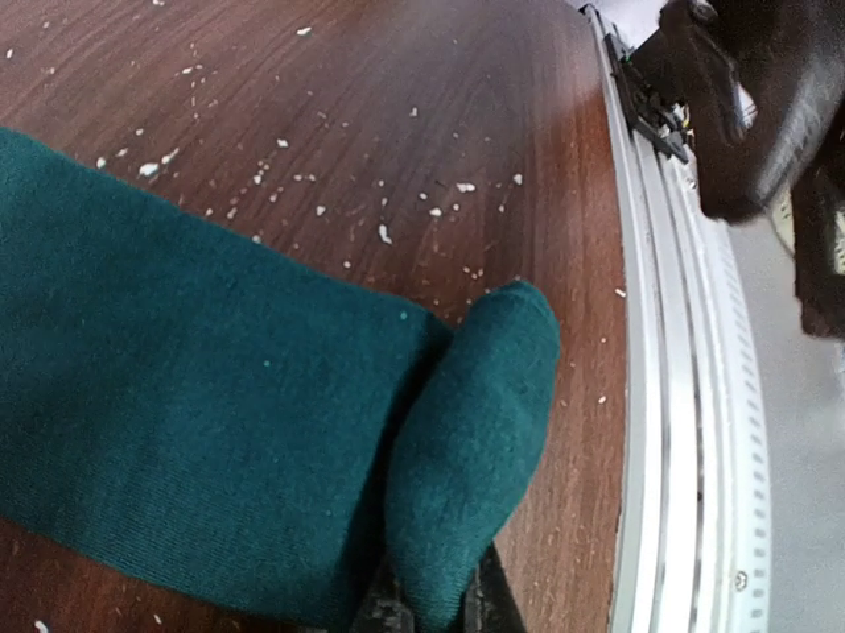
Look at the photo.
Measured at the fingertips, my distance to the metal rail at x=659, y=396 is 128 mm.
